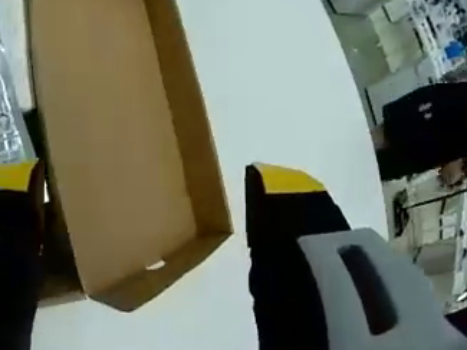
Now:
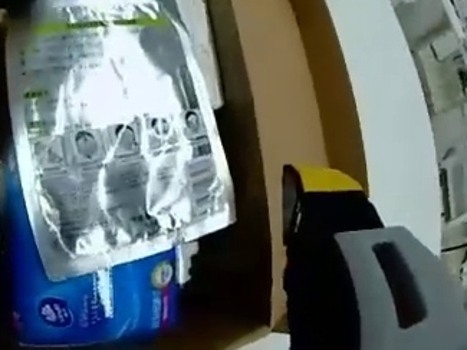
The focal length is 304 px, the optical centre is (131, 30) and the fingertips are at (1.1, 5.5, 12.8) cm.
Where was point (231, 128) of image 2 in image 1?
[38, 126]
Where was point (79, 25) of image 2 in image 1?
out of view
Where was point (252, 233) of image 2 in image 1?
[57, 212]
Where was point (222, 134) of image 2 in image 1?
[29, 131]
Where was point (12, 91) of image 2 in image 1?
out of view
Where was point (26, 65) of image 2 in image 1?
out of view
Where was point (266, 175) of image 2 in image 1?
[55, 165]
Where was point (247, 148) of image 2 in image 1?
[45, 142]
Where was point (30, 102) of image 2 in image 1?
out of view
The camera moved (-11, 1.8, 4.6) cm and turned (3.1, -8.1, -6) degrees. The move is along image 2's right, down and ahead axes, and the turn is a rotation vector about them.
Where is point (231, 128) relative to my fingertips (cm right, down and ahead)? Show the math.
In image 1: (38, 126)
Lens distortion: too large to triangulate
Depth ≈ 17.3 cm
Right of the camera ≈ 6.2 cm
Down from the camera ≈ 6.0 cm
From the fingertips = (right, down, depth) - fingertips = (6.2, 6.0, 17.3) - (1.1, 5.5, 12.8) = (5.1, 0.5, 4.5) cm
Between the fingers? no
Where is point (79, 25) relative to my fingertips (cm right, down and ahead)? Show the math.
In image 1: out of view, so can't triangulate
Depth ≈ 17.6 cm
Right of the camera = (x - centre x) × depth / focal length = (79 - 131) × 17.6 / 304 = -3.0 cm
Down from the camera = (y - centre y) × depth / focal length = (25 - 30) × 17.6 / 304 = -0.3 cm
From the fingertips = (right, down, depth) - fingertips = (-3.0, -0.3, 17.6) - (1.1, 5.5, 12.8) = (-4.1, -5.8, 4.8) cm
Between the fingers? no
